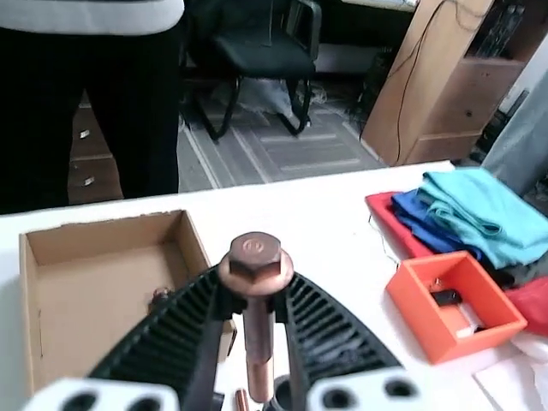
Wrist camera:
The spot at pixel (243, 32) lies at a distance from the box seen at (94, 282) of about 151.7 cm.
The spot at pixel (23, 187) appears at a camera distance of 82.9 cm.
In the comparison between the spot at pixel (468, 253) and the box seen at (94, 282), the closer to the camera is the box seen at (94, 282).
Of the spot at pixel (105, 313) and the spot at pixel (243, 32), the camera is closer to the spot at pixel (105, 313).
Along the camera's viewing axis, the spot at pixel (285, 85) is 208.8 cm out.
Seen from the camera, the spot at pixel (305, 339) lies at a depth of 9.3 cm.
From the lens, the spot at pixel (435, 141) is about 178.1 cm away.
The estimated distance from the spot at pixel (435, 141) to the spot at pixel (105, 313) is 172.2 cm.
